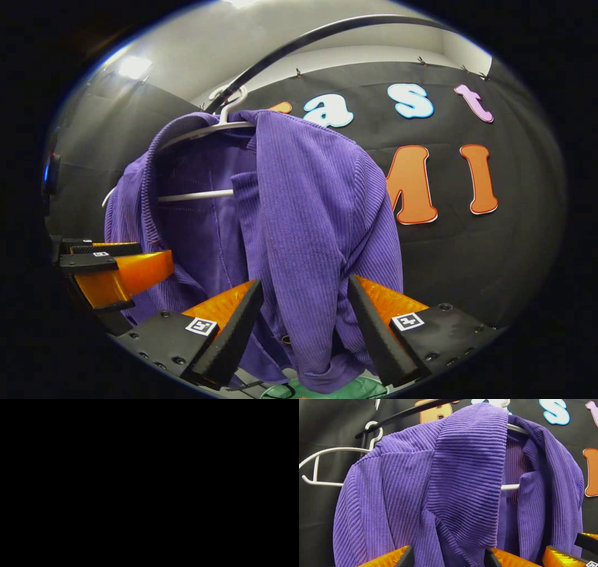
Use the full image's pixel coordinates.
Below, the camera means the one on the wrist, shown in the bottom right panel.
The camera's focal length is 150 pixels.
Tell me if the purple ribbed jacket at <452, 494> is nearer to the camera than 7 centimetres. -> no
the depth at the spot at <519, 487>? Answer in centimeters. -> ~18.2 centimetres
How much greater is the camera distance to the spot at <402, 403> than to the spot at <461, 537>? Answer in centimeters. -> ~71.1 centimetres
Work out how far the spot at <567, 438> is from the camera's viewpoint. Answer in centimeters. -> ~57.4 centimetres
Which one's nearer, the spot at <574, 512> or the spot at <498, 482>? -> the spot at <498, 482>
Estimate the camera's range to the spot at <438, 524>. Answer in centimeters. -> ~13.7 centimetres
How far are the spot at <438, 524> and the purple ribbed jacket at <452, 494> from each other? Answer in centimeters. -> ~3.6 centimetres
